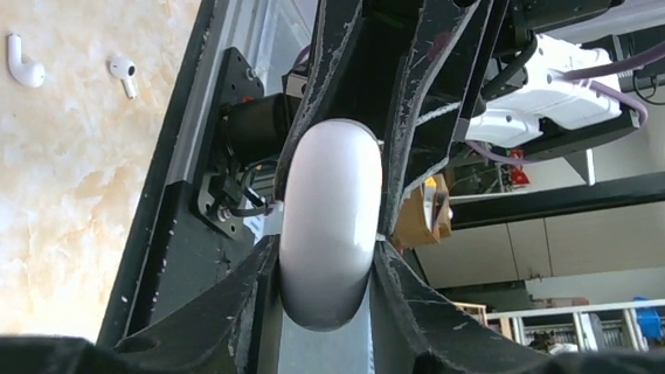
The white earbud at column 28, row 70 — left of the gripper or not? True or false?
True
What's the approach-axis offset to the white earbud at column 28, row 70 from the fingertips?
162 mm
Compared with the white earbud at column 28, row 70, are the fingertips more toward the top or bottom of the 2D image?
Bottom
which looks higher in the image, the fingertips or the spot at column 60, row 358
The fingertips
